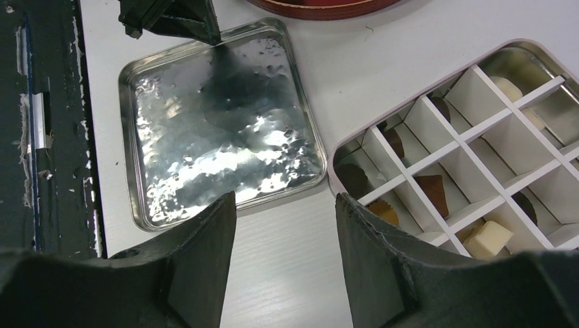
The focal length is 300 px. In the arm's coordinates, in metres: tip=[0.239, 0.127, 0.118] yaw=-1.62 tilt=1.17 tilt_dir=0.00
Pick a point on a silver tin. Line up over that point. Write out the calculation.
Silver tin: pixel (220, 132)
Spot straight below the gripper: (300, 220)
Error right in the picture: about -0.077 m
Error up in the picture: about 0.085 m
Picture right, in the arm's axes = (cos(yaw), sin(yaw)) = (cos(-1.62), sin(-1.62)) = (-0.049, -0.999)
Picture up, in the arm's axes = (-sin(yaw), cos(yaw)) = (0.999, -0.049)
Move = error right * picture right + error up * picture up = -0.077 * (-0.049, -0.999) + 0.085 * (0.999, -0.049) = (0.089, 0.073) m
New position = tip + move = (0.239, 0.127) + (0.089, 0.073) = (0.328, 0.200) m
Distance to move = sqrt(0.089^2 + 0.073^2) = 0.115 m
Lined up to begin with (within 0.02 m)? 0.115 >= 0.02, so no
